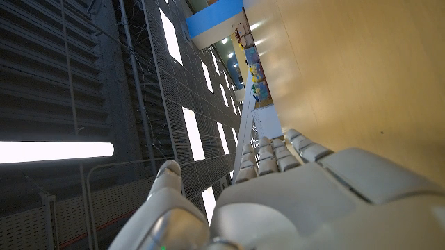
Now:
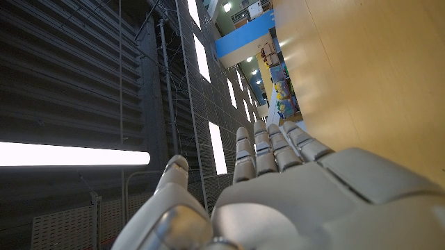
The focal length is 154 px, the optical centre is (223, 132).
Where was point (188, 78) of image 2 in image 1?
[156, 60]
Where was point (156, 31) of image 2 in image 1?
[114, 3]
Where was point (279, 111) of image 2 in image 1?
[254, 94]
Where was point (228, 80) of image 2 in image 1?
[202, 62]
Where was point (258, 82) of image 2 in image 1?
[234, 65]
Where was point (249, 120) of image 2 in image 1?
[226, 105]
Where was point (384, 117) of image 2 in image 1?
[330, 79]
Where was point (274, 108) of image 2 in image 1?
[250, 92]
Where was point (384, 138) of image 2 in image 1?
[331, 105]
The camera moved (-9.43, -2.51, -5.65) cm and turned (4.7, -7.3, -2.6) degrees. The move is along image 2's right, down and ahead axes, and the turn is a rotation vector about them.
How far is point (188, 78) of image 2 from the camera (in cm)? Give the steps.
Same point in image 1: (156, 60)
Lens distortion: small, but non-square pixels can throw off triangulation
Estimated depth ≈ 295.6 cm
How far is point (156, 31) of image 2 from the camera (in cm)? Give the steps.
Same point in image 1: (114, 3)
Lens distortion: small, but non-square pixels can throw off triangulation
Estimated depth ≈ 352.6 cm
